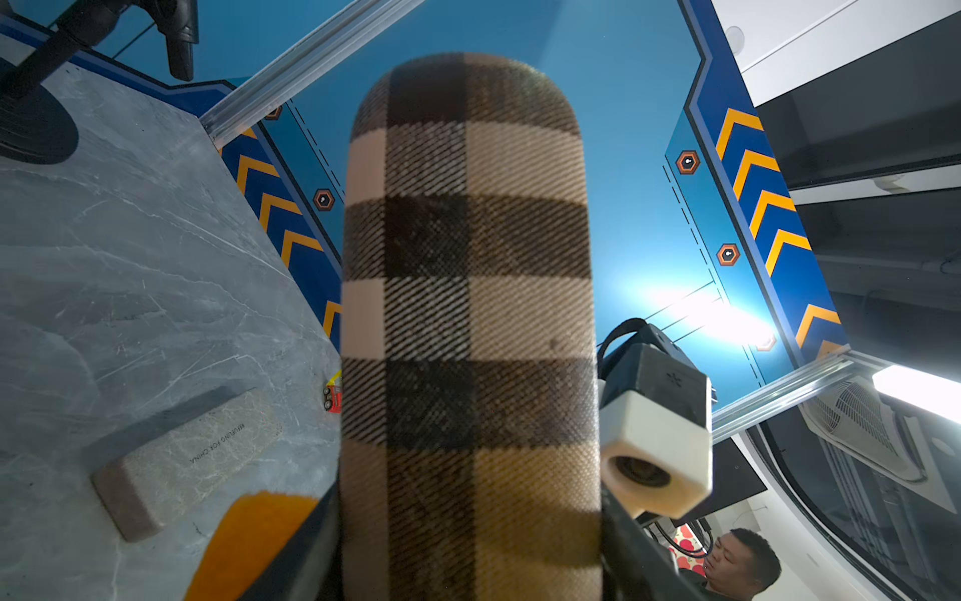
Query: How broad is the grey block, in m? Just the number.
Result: 0.065
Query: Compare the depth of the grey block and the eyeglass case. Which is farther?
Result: grey block
